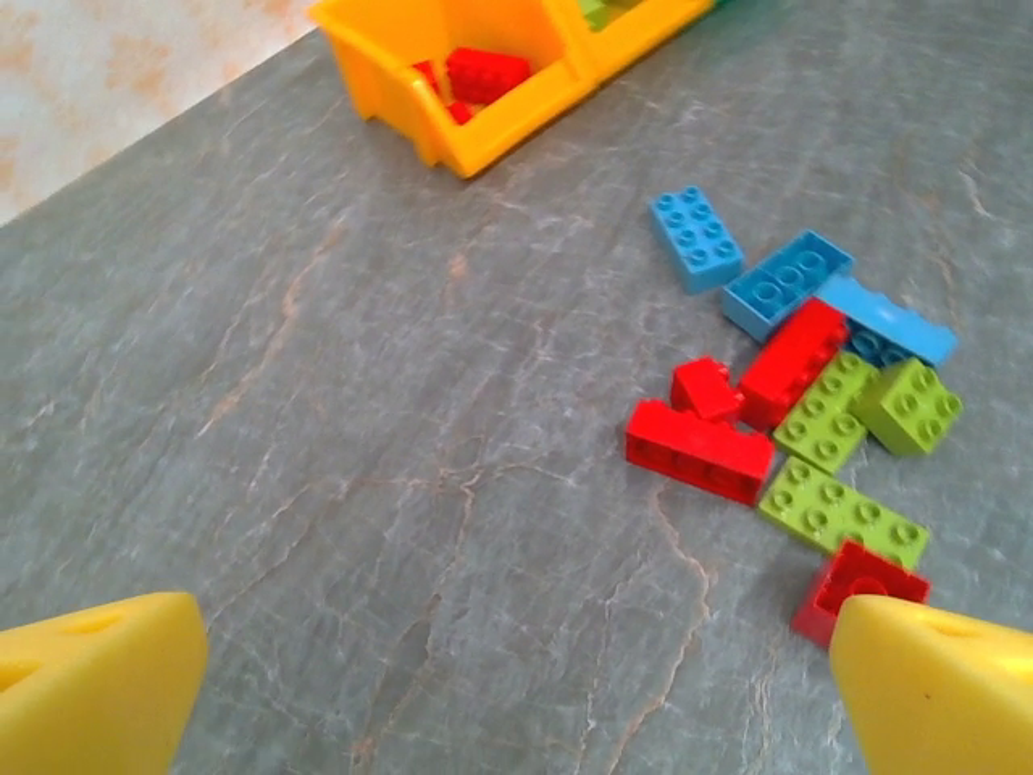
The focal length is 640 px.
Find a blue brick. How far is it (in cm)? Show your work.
Location: (690, 230)
Opposite edges: (670, 251), (722, 224)
Size in the image = √((722 - 670)² + (251 - 224)²) = 59 px
Real size ≈ 3.4 cm
Depth = focal length · real size / size in the image = 640 · 3.4 / 59 = 36.9 cm
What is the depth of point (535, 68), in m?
0.470
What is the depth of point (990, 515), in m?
0.278
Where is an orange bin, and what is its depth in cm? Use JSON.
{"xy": [572, 63], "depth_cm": 42.9}
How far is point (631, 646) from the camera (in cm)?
27.4
